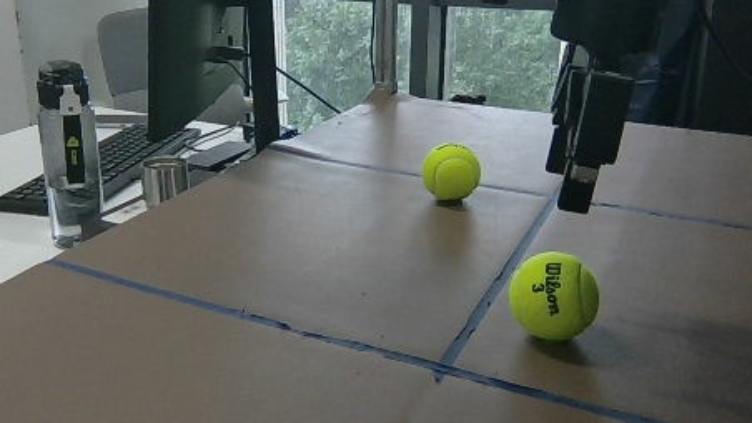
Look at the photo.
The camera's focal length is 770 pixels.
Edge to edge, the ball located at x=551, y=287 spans 2.6 inches.
